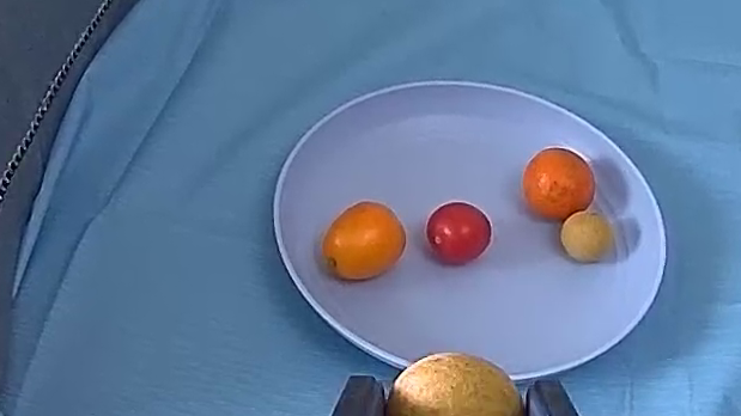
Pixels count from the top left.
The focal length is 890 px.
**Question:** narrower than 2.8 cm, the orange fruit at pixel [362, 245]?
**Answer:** No

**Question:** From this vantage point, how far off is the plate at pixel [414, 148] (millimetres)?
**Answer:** 497 mm

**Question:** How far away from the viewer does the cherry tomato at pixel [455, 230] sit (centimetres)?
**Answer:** 43.8 cm

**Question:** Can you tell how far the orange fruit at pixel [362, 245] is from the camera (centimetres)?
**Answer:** 42.1 cm

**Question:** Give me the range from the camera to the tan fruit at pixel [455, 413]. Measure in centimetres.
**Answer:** 13.5 cm

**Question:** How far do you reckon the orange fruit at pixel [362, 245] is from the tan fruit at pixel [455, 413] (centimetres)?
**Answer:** 29.0 cm

